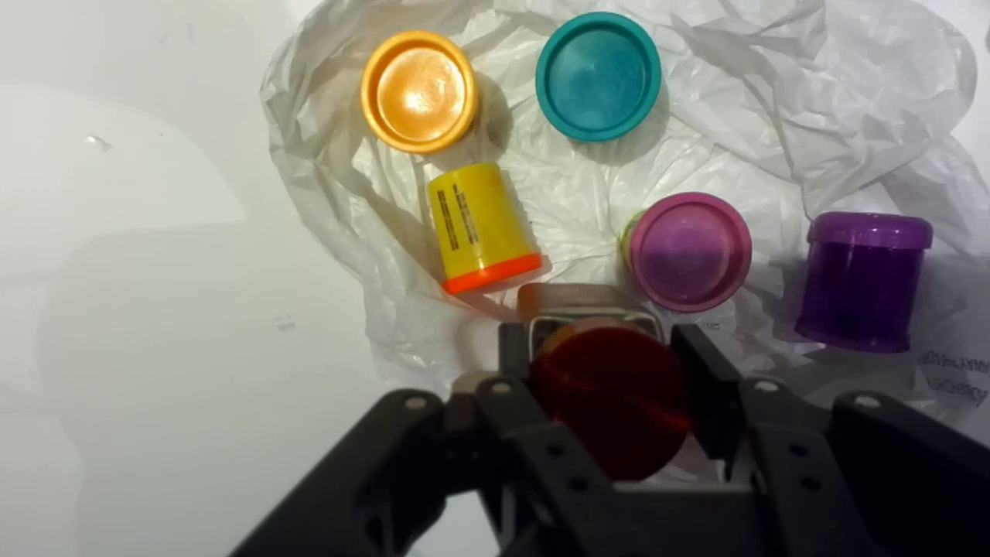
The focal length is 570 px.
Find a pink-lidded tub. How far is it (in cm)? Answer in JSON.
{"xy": [688, 251], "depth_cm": 24.1}
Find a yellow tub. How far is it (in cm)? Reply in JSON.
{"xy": [483, 225], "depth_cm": 26.2}
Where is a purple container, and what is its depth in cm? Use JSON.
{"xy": [866, 281], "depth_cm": 24.9}
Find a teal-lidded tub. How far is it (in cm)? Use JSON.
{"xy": [598, 76], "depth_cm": 23.5}
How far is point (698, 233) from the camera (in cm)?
24.0
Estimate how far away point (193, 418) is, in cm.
35.3
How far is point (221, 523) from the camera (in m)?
0.36
